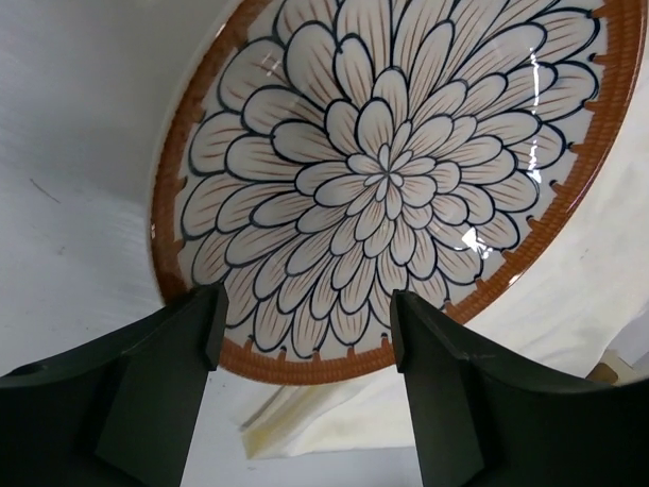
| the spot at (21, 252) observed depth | 139 mm. |
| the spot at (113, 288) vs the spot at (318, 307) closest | The spot at (113, 288). |
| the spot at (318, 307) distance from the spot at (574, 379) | 142 mm. |
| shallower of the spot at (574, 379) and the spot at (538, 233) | The spot at (574, 379). |
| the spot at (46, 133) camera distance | 121 mm. |
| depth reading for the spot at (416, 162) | 197 mm. |
